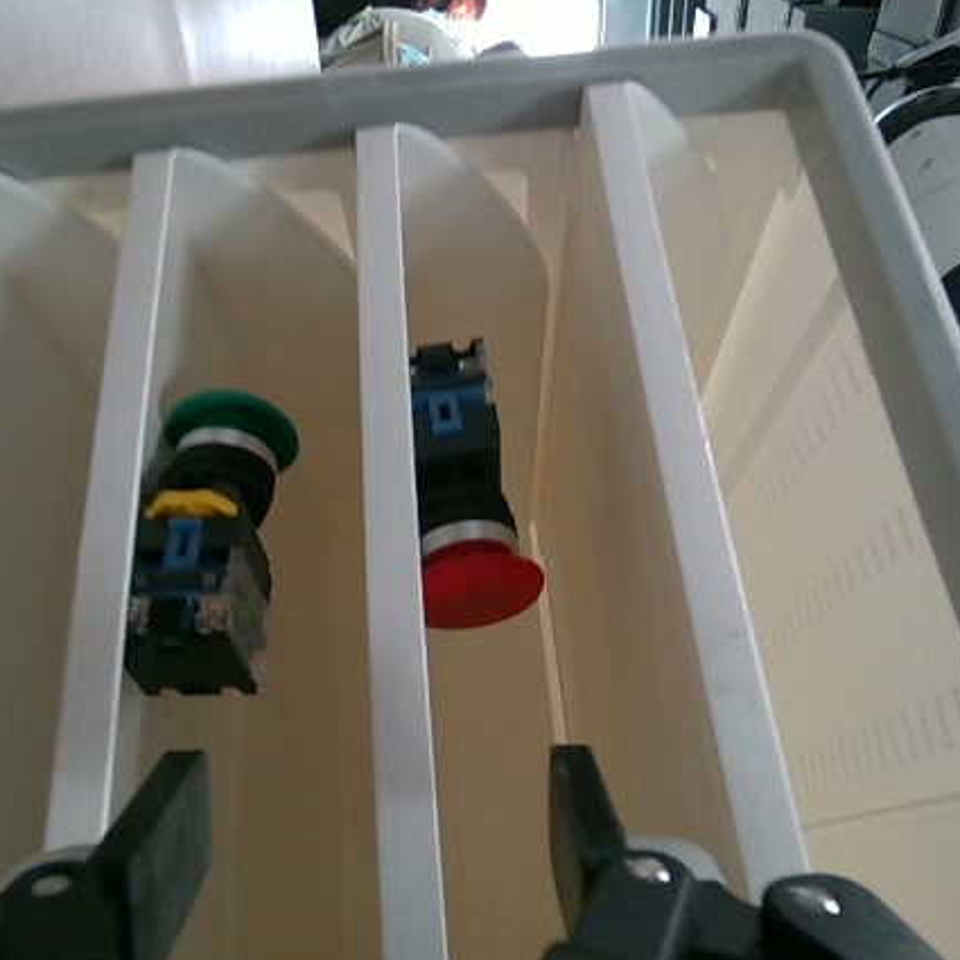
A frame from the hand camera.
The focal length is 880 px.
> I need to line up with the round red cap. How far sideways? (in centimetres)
right: 2.2
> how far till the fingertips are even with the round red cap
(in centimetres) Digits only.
5.8
